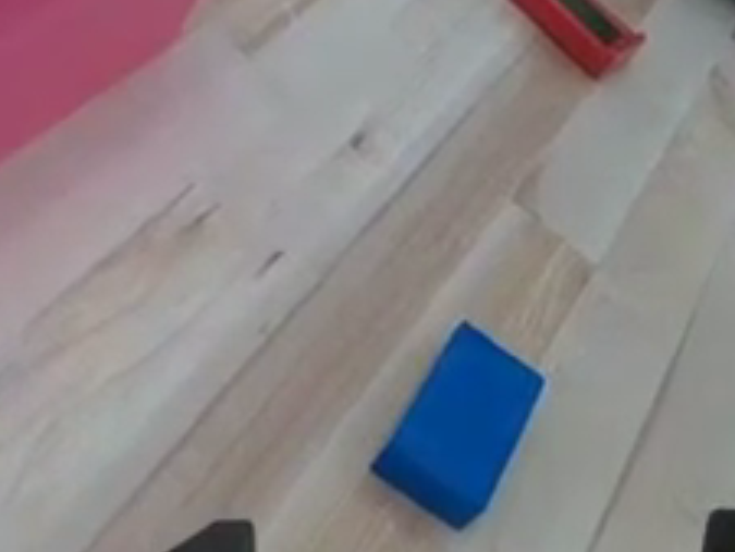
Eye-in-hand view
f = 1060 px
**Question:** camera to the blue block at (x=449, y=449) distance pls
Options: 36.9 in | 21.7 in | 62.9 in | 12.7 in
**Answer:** 12.7 in

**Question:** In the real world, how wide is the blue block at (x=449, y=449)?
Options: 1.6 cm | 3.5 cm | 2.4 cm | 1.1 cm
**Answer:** 3.5 cm

